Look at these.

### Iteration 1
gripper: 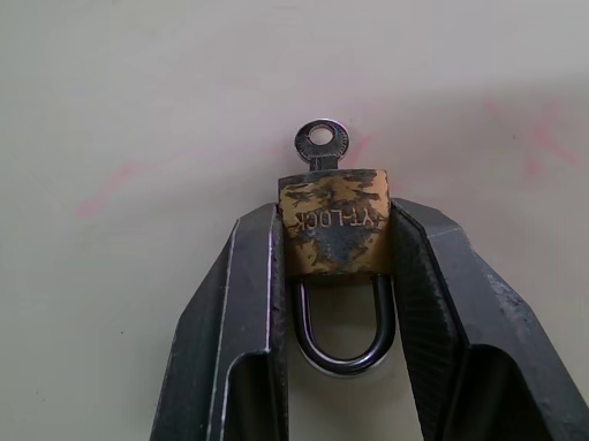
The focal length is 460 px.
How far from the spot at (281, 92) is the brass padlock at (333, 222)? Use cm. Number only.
4.4
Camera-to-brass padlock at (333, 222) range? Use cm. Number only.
9.0
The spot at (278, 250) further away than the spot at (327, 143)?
No.

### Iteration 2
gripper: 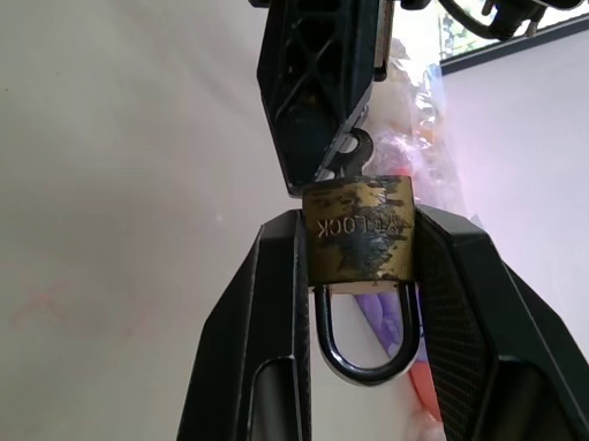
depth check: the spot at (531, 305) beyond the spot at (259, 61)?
No.
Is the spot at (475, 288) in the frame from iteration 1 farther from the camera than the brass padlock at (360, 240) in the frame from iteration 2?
No.

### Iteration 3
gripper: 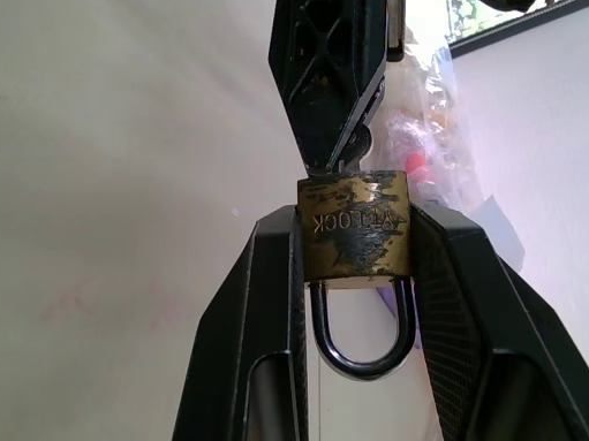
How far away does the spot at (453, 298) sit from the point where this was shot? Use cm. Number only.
6.8
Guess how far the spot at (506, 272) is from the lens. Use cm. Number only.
6.8
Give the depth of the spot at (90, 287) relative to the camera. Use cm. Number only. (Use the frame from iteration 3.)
18.1
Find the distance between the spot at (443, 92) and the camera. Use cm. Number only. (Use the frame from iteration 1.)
11.5
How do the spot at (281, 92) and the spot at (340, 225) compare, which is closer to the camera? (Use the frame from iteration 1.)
spot at (340, 225)
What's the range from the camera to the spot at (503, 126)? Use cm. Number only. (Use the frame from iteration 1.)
11.1
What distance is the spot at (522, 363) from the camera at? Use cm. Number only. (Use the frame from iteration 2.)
5.9
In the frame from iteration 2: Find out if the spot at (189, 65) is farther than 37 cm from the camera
No.
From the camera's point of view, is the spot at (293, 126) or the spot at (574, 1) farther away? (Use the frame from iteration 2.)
spot at (574, 1)
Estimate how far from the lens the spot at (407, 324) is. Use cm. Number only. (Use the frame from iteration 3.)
8.9
